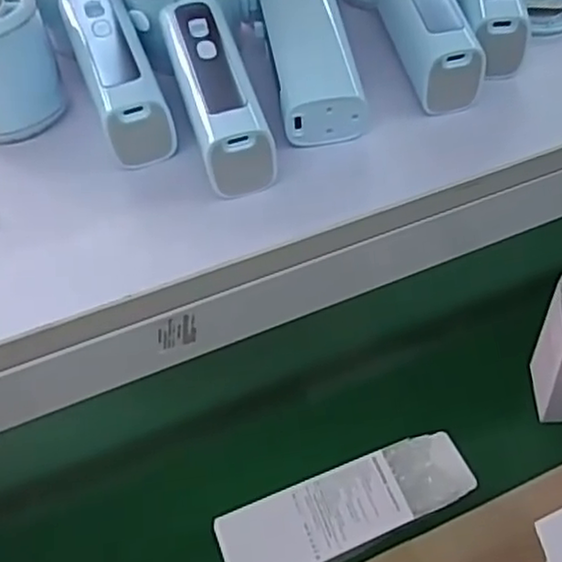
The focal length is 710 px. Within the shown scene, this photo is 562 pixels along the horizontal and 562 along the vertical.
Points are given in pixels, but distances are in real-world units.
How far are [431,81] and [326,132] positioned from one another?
2.20 inches

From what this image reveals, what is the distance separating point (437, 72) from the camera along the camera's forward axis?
12.79 inches

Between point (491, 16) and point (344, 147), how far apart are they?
98 mm

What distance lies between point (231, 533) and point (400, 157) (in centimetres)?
42.0

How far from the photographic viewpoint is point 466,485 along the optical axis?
690 millimetres

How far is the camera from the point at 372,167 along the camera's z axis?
1.138 feet

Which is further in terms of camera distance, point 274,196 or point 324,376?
point 324,376

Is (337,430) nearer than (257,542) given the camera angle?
No

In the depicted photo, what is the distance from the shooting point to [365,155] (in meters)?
0.350

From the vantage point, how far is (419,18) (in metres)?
0.334

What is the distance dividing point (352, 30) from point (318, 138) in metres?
0.097

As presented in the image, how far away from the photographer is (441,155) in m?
0.348

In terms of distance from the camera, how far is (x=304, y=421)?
94.5 centimetres

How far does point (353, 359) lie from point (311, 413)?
95 millimetres

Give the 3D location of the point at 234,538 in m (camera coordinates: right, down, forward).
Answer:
(-0.039, 0.225, 0.640)

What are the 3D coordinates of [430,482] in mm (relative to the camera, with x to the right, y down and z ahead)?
(140, 187, 657)

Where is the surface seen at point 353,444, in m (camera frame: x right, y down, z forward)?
(0.095, 0.211, 0.922)

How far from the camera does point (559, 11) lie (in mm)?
385

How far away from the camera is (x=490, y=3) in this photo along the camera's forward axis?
0.341 meters

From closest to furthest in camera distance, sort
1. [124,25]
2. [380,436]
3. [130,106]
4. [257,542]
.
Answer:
[130,106], [124,25], [257,542], [380,436]

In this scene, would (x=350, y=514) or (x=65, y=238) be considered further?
(x=350, y=514)

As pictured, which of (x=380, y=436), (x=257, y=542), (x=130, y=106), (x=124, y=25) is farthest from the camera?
(x=380, y=436)

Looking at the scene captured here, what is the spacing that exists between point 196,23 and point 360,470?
1.500 feet
